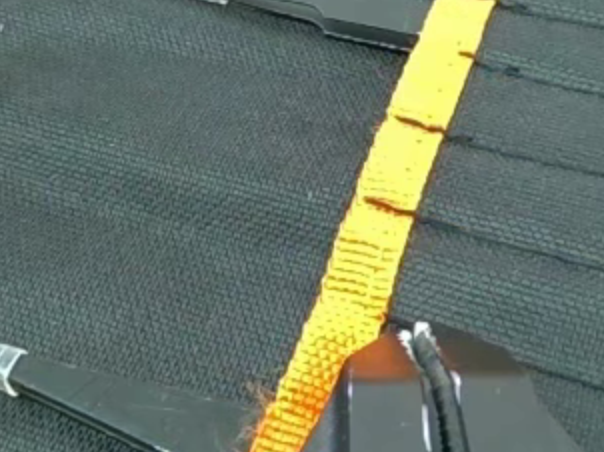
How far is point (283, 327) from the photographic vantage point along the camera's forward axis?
0.357 feet

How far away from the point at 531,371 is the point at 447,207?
0.089 ft

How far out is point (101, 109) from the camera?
135mm

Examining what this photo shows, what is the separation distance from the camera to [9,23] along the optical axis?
152 millimetres

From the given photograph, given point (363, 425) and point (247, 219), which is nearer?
point (363, 425)

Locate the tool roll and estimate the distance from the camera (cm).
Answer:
[63, 187], 12.7 cm

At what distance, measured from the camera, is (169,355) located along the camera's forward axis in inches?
4.27

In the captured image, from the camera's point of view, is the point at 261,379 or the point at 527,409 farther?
the point at 261,379

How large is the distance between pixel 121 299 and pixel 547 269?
6.1cm

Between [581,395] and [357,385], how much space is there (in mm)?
38

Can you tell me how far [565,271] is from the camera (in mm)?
106

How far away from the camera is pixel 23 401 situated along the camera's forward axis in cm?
10.4

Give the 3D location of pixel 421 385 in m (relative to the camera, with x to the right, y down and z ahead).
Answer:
(0.012, 0.016, 0.076)

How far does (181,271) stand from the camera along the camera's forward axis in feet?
0.38

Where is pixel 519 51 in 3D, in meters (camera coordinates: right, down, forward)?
(0.036, -0.029, 0.132)

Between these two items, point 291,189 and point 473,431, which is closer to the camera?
point 473,431

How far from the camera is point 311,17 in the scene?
138mm
